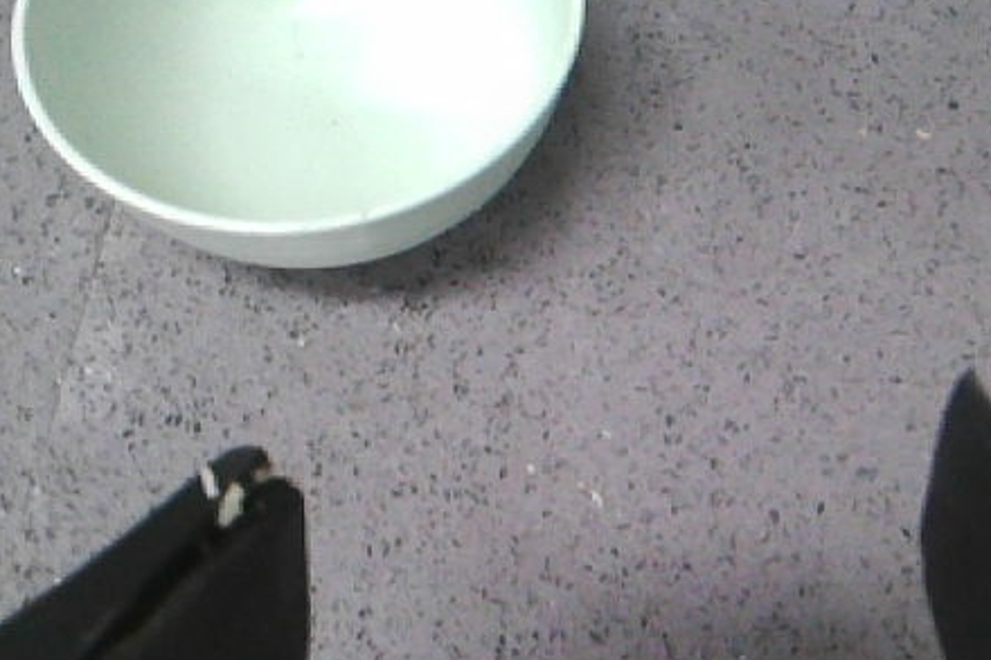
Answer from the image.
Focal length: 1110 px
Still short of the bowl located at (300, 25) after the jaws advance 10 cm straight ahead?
Yep
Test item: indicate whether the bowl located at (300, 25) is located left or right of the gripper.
Easy: left.
